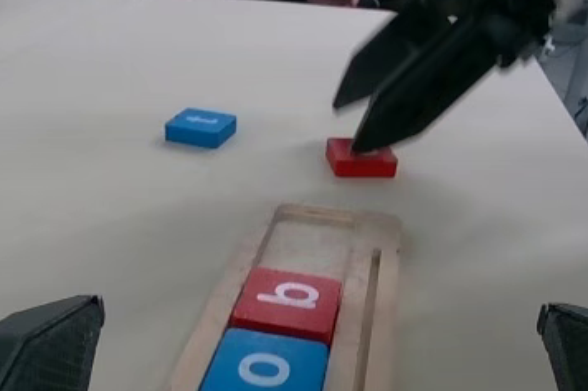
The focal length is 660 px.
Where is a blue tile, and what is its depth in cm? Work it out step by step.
Location: (265, 370)
Endpoints: (214, 358), (323, 385)
Size in the image = √((323 − 214)² + (385 − 358)²) = 112 px
Real size ≈ 3.3 cm
Distance from the camera = focal length × real size ÷ size in the image = 660 × 3.3 ÷ 112 = 19.4 cm
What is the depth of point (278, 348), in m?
0.20
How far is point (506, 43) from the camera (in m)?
0.27
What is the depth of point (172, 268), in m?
0.25
